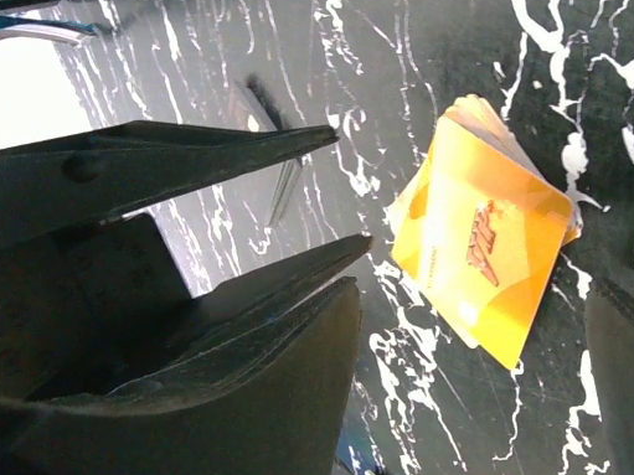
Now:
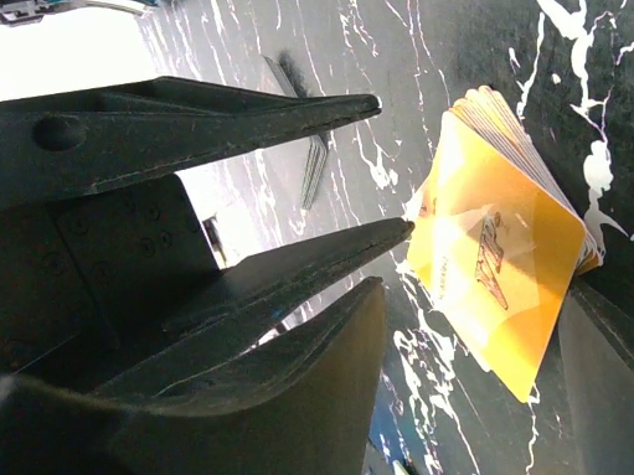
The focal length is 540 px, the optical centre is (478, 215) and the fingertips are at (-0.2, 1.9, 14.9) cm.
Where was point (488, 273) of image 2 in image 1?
[479, 255]
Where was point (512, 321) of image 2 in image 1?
[502, 295]
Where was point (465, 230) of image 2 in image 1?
[458, 219]
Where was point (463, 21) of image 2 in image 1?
[451, 41]
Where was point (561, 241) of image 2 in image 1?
[551, 217]
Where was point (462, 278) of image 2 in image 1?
[452, 264]
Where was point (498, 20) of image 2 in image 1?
[484, 39]
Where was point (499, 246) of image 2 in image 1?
[491, 229]
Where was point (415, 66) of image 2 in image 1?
[401, 81]
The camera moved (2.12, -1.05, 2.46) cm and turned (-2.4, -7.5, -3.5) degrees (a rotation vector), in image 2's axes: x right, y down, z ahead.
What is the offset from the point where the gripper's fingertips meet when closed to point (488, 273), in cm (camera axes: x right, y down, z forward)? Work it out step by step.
Match in image 1: (479, 255)
Lens distortion: small
With the camera's turn undone = (479, 255) rotated by (2.4, 7.5, 3.5) degrees = (548, 235)
Parallax in x = 548 - 488 = 60 px
Pixels from centre = 548 - 478 = 70 px
Depth = (focal length × move right - pixels from centre × move ahead) / parallax = (540 × 2.12 - 70 × 2.46) / 60 = (1144.8 - 172.2) / 60 = 972.6 / 60 = 16.2 cm
Right of the camera = (x - centre x) × depth / focal length = (488 - 478) × 16.2 / 540 = 0.3 cm
Down from the camera = (y - centre y) × depth / focal length = (273 - 215) × 16.2 / 540 = 1.7 cm
Offset = (right, down, depth) - fingertips = (0.3, 1.7, 16.2) - (-0.2, 1.9, 14.9) = (0.5, -0.2, 1.3) cm
Would the fingertips close on that exact spot? maybe
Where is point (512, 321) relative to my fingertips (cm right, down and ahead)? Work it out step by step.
Match in image 1: (502, 295)
Lens distortion: small
With the camera's turn undone = (502, 295) rotated by (2.4, 7.5, 3.5) degrees = (569, 276)
Parallax in x = 569 - 512 = 57 px
Pixels from centre = 569 - 478 = 91 px
Depth = (focal length × move right - pixels from centre × move ahead) / parallax = (540 × 2.12 - 91 × 2.46) / 57 = (1144.8 - 223.86) / 57 = 920.94 / 57 = 16.2 cm
Right of the camera = (x - centre x) × depth / focal length = (512 - 478) × 16.2 / 540 = 1.0 cm
Down from the camera = (y - centre y) × depth / focal length = (321 - 215) × 16.2 / 540 = 3.2 cm
Offset = (right, down, depth) - fingertips = (1.0, 3.2, 16.2) - (-0.2, 1.9, 14.9) = (1.2, 1.3, 1.3) cm
Would the fingertips close on that exact spot? maybe
